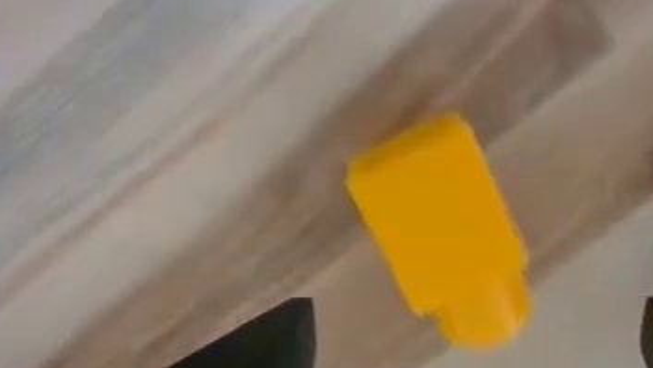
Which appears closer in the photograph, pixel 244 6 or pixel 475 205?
pixel 475 205

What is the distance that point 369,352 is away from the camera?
7.15 inches

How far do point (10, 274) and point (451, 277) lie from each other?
12.5 centimetres

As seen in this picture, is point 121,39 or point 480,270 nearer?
point 480,270

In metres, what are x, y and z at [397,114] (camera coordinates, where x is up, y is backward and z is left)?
(0.019, -0.165, -0.020)

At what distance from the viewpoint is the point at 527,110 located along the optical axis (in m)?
0.161

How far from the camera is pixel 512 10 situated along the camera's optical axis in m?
0.156

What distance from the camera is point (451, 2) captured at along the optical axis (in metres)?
0.157

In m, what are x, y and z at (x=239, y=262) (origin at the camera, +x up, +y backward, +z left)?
(-0.023, -0.179, 0.024)

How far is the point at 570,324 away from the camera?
0.174 metres

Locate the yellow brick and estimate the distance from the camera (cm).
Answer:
(441, 249), 14.0 cm

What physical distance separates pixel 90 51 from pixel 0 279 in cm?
7.1

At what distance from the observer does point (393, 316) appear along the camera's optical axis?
0.178m

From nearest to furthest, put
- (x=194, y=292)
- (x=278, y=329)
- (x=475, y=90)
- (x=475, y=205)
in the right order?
(x=278, y=329), (x=475, y=205), (x=475, y=90), (x=194, y=292)

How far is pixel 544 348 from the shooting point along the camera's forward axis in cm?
17.6

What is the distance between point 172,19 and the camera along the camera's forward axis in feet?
0.543

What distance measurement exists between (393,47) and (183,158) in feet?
0.211

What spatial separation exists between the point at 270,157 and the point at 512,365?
0.097 m
